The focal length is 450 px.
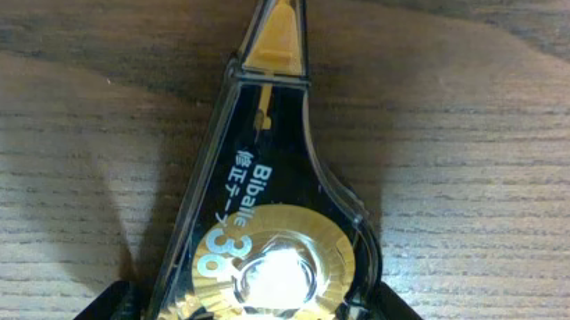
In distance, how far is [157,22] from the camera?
2.68 inches

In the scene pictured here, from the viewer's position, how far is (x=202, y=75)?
0.073 meters

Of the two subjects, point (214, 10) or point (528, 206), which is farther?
point (528, 206)

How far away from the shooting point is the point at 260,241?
75mm

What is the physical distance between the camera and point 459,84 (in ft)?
0.260

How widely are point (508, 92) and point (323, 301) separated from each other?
0.159ft

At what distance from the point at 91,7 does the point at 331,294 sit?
2.42 inches

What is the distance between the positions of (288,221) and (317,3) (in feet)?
0.114

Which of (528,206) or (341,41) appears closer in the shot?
(341,41)

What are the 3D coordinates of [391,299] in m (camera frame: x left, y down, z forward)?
(-0.019, 0.025, 0.085)

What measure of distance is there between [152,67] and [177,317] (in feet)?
0.143

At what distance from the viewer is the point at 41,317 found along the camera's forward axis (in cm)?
9.5

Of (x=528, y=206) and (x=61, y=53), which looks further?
(x=528, y=206)

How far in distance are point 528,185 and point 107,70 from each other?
8.1 centimetres

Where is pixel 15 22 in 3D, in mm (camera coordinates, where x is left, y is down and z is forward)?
(41, -21, 65)

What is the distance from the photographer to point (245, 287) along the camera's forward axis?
0.077 m

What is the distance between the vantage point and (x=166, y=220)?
3.40 inches

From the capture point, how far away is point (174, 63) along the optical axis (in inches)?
2.82

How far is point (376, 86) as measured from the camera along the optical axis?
78 millimetres

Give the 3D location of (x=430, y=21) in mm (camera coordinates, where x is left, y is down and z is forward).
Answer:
(-23, -22, 73)
